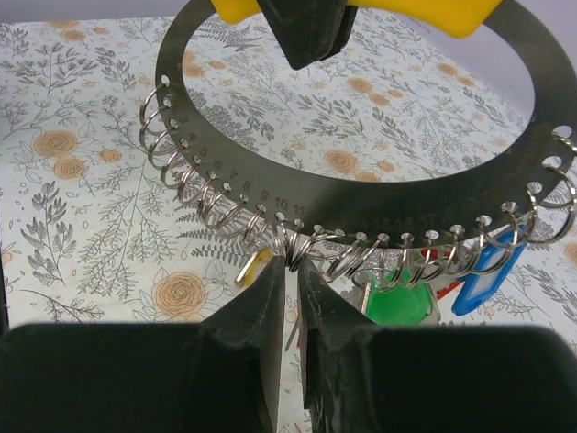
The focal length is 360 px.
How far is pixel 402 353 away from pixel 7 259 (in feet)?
1.11

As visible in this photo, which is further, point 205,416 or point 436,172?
point 436,172

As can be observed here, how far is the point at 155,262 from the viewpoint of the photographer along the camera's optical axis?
0.30 m

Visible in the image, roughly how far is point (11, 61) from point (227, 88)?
255 mm

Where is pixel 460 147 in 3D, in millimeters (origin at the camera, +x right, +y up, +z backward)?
(232, 94, -483)

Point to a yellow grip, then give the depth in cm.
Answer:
(436, 11), 8.9 cm

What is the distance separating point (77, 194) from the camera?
12.93 inches

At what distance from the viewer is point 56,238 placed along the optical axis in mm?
298

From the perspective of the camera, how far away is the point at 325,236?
5.12 inches

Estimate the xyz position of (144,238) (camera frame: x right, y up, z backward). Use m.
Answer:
(-0.125, -0.019, -0.311)

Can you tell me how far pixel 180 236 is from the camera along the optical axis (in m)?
0.32

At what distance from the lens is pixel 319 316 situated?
0.09 meters

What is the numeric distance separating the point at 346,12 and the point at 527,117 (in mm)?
601

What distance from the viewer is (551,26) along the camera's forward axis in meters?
0.53

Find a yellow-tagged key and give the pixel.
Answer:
(254,265)

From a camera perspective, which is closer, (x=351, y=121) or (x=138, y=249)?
(x=138, y=249)

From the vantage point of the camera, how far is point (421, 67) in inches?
24.08

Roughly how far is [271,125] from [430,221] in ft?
1.13

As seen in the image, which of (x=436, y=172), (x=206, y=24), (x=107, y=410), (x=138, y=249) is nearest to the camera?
(x=107, y=410)
